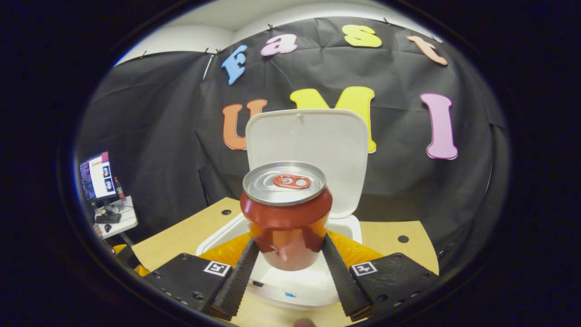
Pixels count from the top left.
For this image, determine the depth of point (179, 168). Measure in cm. Approximately 78.6 cm
Give the depth of point (393, 163) relative to the camera. Measure in cm. Approximately 43.4 cm
5.7 cm — is point (358, 243) closer than that to the camera? No
Is point (169, 168) further away from the camera than point (335, 238)? Yes
Tell me how far into the scene point (384, 105) sits, measured from the camera. Measure in cm. Approximately 40.3 cm
How far into the scene is point (214, 219), counting from the camera in cm? Approximately 60.4 cm
